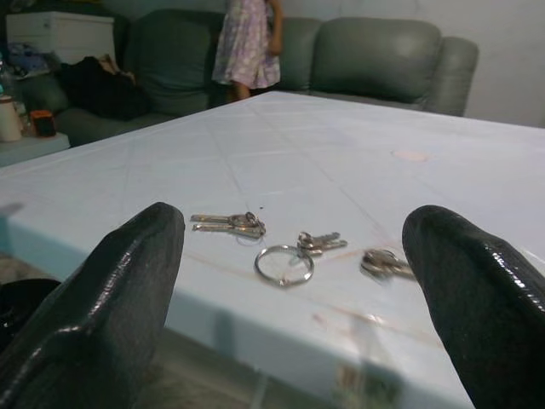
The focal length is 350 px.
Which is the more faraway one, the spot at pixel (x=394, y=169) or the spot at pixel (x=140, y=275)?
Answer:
the spot at pixel (x=394, y=169)
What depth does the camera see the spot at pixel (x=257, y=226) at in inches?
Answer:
11.3 inches
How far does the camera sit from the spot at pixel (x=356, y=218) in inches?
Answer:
12.5 inches
